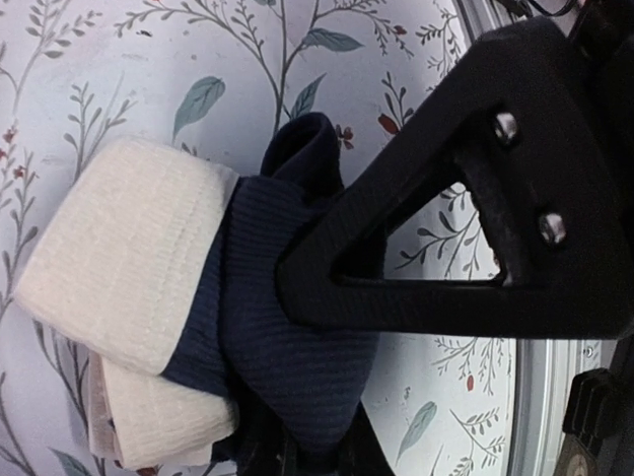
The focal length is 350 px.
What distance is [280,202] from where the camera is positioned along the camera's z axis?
85 mm

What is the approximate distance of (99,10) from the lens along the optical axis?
0.290ft

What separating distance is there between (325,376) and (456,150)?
0.06 metres

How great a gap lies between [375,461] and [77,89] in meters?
0.13

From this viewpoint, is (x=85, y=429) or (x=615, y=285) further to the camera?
(x=85, y=429)

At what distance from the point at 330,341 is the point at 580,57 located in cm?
8.5

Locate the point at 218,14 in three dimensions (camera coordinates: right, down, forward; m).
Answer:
(-0.038, -0.085, 0.110)

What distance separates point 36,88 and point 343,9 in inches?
5.21

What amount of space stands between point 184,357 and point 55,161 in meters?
0.07

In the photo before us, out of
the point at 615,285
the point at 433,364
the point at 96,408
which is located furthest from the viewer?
the point at 433,364

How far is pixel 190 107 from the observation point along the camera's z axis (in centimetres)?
10.3

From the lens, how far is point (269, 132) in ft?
0.38

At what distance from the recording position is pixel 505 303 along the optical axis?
61 mm

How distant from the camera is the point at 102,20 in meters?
0.09

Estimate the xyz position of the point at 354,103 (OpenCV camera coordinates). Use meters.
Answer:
(0.015, -0.055, 0.133)

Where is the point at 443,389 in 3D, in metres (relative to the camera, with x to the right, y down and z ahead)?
(0.058, 0.069, 0.141)

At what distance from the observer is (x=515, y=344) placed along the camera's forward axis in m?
0.17

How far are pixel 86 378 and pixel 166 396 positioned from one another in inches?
1.42

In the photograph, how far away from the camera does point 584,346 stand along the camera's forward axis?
0.22m

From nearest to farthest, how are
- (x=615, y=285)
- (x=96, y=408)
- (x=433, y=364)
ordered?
(x=615, y=285)
(x=96, y=408)
(x=433, y=364)

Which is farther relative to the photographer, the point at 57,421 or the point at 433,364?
the point at 433,364

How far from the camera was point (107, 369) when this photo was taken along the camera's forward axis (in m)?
0.06
